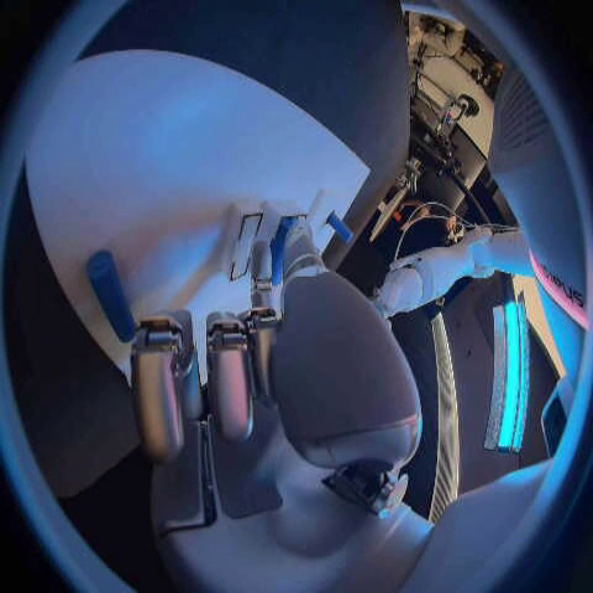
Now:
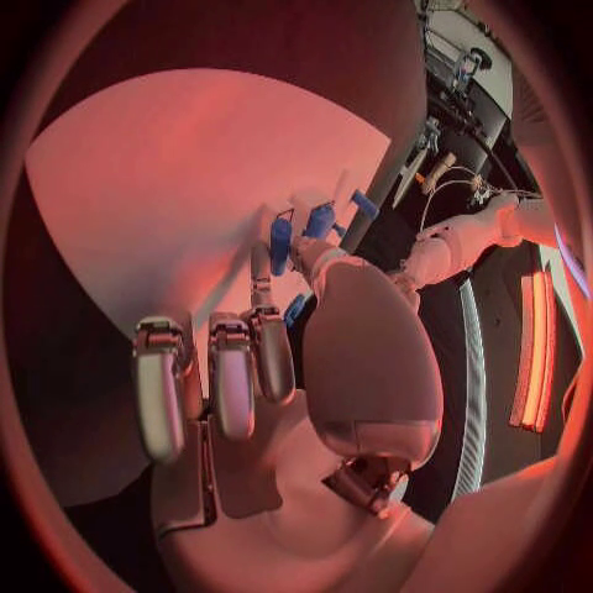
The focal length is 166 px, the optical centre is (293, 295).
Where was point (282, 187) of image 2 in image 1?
[256, 191]
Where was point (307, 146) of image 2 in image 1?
[285, 156]
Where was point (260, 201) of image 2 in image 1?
[230, 201]
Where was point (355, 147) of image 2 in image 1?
[333, 169]
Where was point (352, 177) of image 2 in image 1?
[329, 198]
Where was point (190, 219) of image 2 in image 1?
[161, 201]
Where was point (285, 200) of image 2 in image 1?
[257, 205]
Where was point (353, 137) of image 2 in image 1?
[333, 159]
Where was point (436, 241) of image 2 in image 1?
[409, 271]
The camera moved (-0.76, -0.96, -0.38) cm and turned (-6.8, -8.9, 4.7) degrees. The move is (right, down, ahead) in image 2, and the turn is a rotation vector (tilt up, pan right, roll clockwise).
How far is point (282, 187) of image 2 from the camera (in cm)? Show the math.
In image 1: (256, 191)
Lens distortion: too large to triangulate
Depth by eye ≈ 11.4 cm
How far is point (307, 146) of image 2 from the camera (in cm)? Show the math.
In image 1: (285, 156)
Lens distortion: too large to triangulate
Depth by eye ≈ 10.4 cm
